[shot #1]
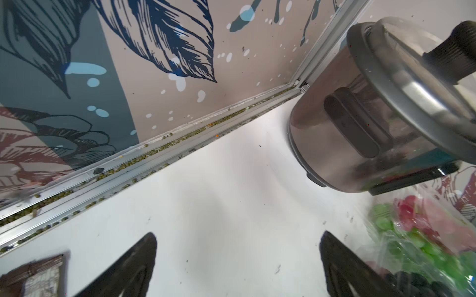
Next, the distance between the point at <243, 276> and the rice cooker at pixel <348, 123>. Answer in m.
0.202

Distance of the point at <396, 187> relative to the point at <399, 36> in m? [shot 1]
0.175

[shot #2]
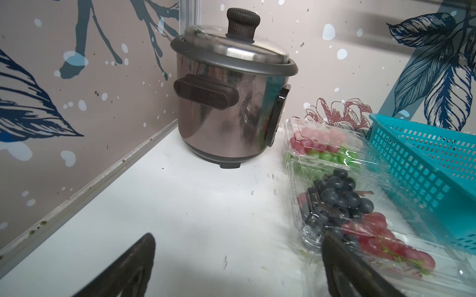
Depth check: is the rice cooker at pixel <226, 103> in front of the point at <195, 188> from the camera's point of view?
Yes.

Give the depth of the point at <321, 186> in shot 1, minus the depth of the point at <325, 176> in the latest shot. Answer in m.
0.046

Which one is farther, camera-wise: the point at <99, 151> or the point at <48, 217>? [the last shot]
point at <99, 151>

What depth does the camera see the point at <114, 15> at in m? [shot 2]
0.264

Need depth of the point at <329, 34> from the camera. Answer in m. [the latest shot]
0.409

